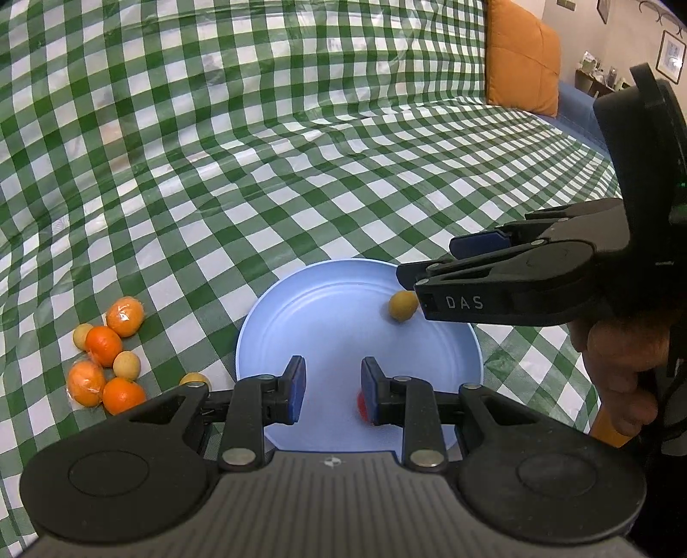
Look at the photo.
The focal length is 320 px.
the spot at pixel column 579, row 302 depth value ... 9.2 cm
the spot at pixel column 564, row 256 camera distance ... 10.2 cm
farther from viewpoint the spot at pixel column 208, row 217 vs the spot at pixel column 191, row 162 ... the spot at pixel column 191, row 162
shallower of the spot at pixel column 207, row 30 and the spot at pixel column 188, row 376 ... the spot at pixel column 188, row 376
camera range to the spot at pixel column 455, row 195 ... 43.7 cm
